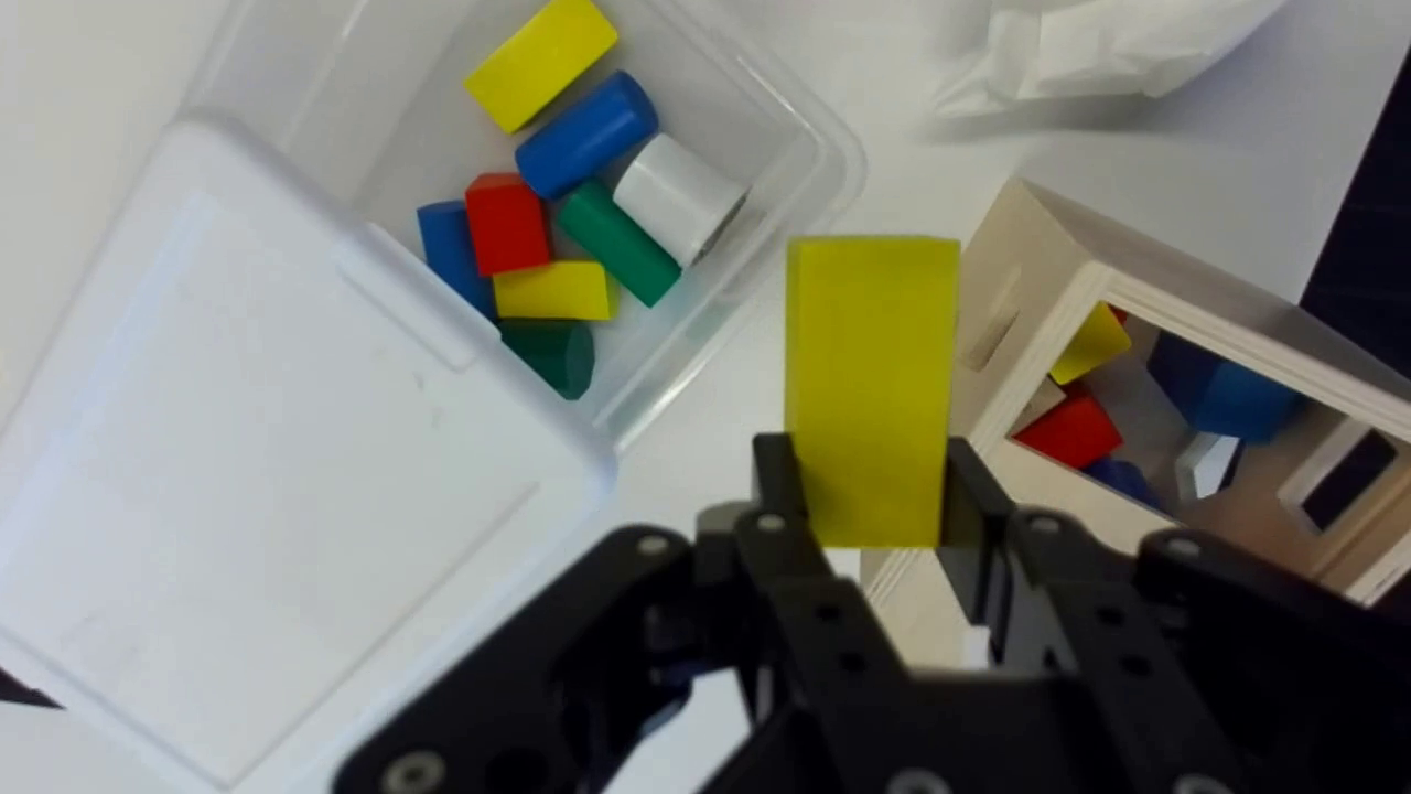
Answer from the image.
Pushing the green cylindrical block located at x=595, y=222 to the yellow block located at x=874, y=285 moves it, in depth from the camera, closer
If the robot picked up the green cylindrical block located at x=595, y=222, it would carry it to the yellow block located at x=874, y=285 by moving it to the right in the frame.
